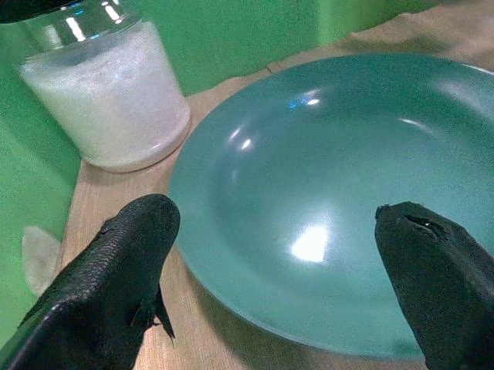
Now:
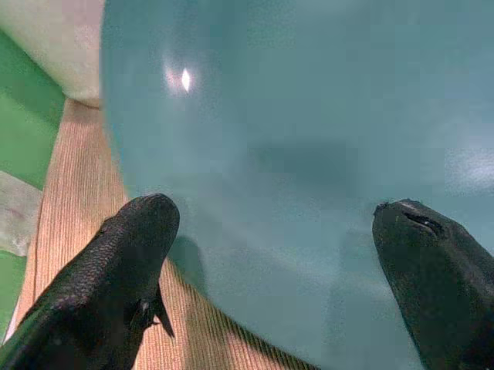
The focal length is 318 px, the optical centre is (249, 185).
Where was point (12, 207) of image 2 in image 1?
[39, 257]
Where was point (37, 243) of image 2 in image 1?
hidden
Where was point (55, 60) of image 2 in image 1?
[88, 138]
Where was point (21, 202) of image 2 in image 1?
[45, 252]
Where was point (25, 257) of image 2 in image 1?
hidden
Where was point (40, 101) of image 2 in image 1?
[63, 164]
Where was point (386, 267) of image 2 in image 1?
on the gripper
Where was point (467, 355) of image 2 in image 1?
on the gripper
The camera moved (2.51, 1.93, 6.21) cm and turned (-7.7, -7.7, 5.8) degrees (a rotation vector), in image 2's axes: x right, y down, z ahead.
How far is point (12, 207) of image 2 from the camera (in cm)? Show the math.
Same point in image 1: (39, 257)
Lens distortion: small
Corrected for the turn = (39, 257) rotated by (7.7, 7.7, -5.8) degrees = (105, 226)
Shift in x = 105 − 12 = 93 px
Pixels from centre = 105 − 249 = -144 px
Depth = (focal length × move right − pixels from centre × move ahead) / shift = (318 × 2.51 − (-144) × 6.21) / 93 = (798.18 − (-894.24)) / 93 = 1692.42 / 93 = 18.2 cm
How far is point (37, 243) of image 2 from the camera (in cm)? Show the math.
Same point in image 1: hidden, so can't triangulate
Depth by eye ≈ 18.0 cm
